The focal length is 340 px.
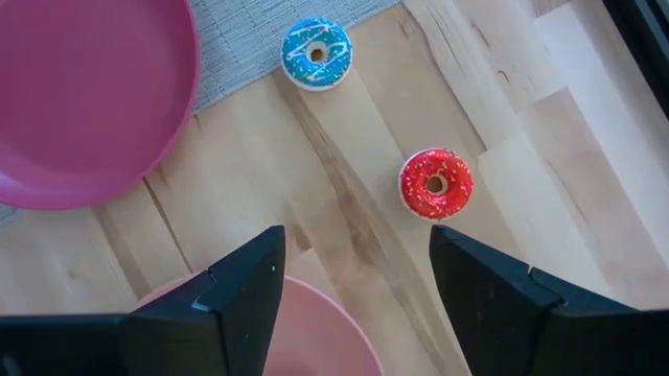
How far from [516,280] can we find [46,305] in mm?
310

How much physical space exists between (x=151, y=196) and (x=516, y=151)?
10.56 inches

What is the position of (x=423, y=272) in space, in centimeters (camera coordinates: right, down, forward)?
(6.5, 6.0, 24.4)

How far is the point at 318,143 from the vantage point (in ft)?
0.813

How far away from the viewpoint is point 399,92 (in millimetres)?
247

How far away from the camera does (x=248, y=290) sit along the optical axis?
0.227ft

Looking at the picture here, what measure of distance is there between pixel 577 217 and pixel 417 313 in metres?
0.134

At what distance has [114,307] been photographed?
24.5 centimetres

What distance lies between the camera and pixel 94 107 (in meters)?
0.241

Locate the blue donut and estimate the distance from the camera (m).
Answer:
(317, 54), 0.229 m

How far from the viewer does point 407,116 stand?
247 mm

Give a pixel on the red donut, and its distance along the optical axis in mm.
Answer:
(436, 183), 223 mm

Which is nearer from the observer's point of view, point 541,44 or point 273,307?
point 273,307

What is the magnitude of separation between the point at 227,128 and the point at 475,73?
185mm

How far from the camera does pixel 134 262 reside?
0.246 meters

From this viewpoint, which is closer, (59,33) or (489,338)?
(489,338)

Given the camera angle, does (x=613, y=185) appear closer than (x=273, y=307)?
No

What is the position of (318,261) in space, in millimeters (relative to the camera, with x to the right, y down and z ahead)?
(-11, 53, 246)

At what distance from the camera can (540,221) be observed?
0.243 meters
